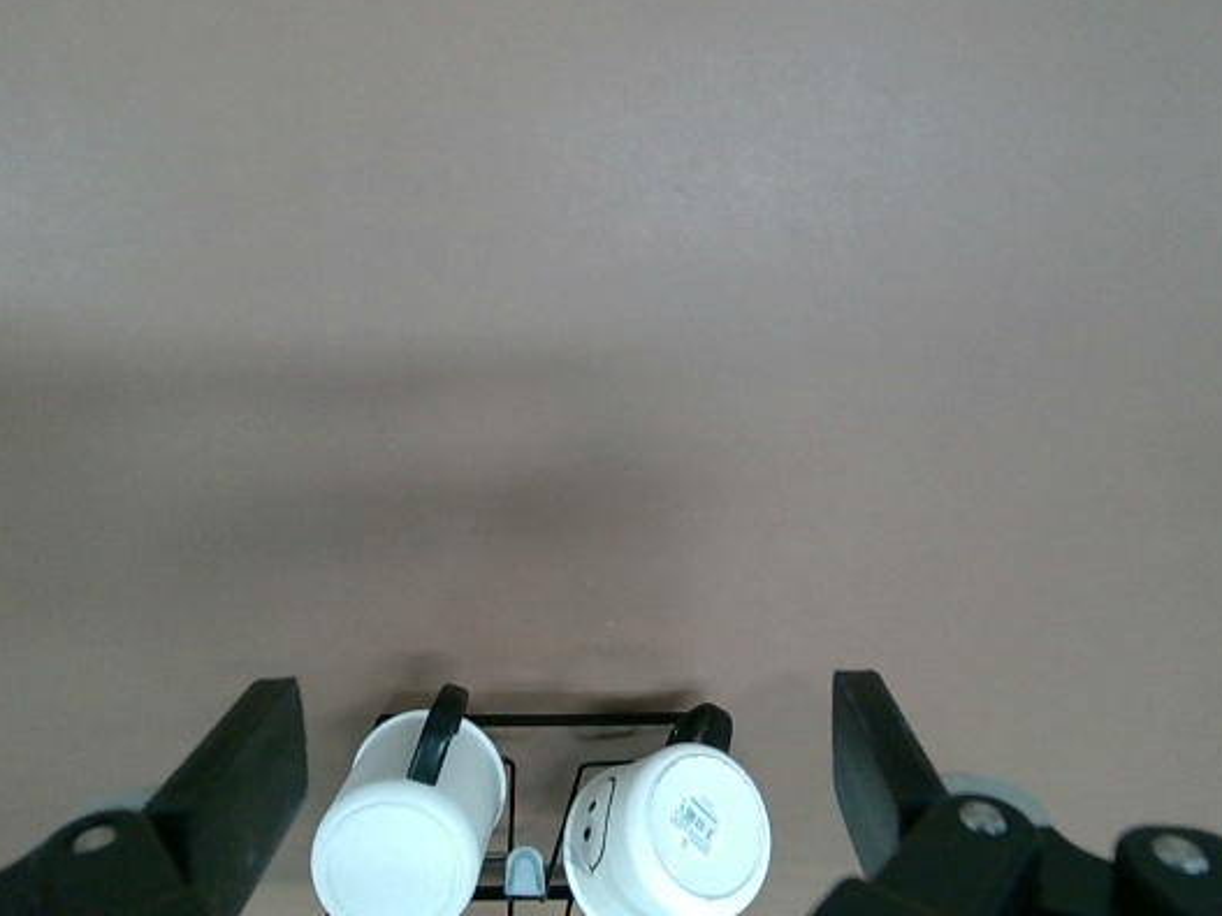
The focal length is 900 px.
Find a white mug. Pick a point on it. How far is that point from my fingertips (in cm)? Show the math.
Where the fingertips would meet: at (570, 689), depth ≈ 16.4 cm
White mug: at (409, 822), depth ≈ 44.3 cm
Forward = object depth - fingertip depth = 44.3 - 16.4 = 27.9 cm
Right of the fingertips ≈ -9.9 cm
Down from the fingertips ≈ 16.9 cm
Distance = sqrt(forward^2 + right^2 + down^2) = sqrt(27.9^2 + (-9.9)^2 + 16.9^2) = 34.1 cm
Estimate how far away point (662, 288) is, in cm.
56.8
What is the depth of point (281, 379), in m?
0.573
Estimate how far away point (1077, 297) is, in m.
0.572
